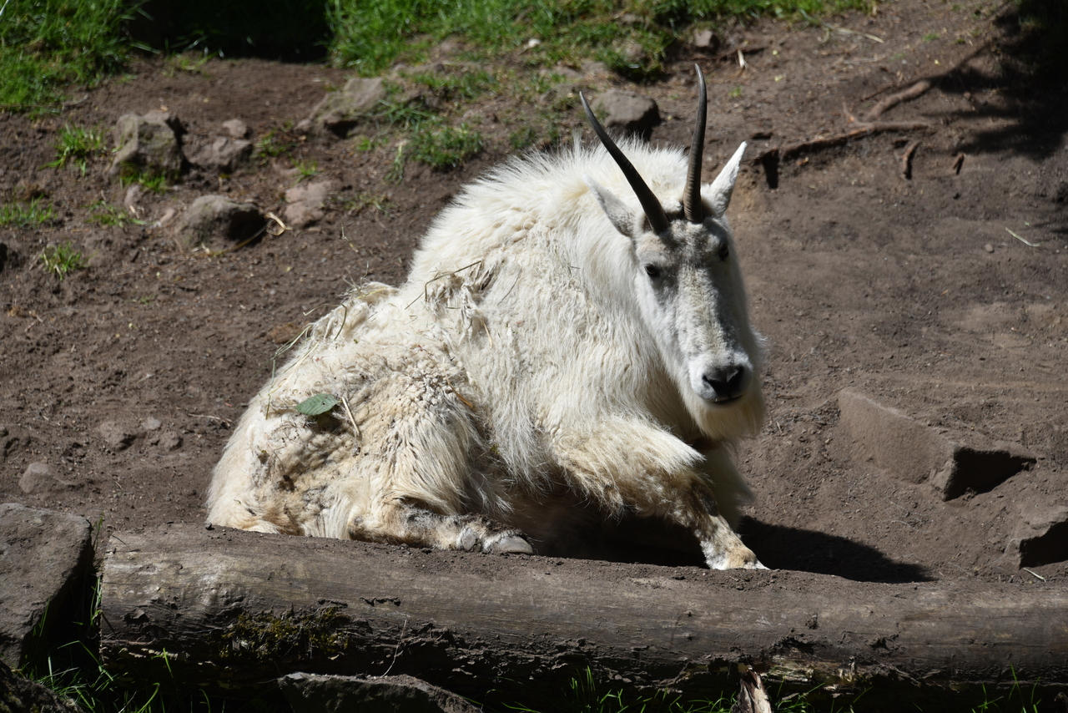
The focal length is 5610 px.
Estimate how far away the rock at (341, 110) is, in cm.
925.0
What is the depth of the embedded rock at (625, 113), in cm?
925.0
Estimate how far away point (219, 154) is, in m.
9.070
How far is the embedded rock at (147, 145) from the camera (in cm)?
910.0
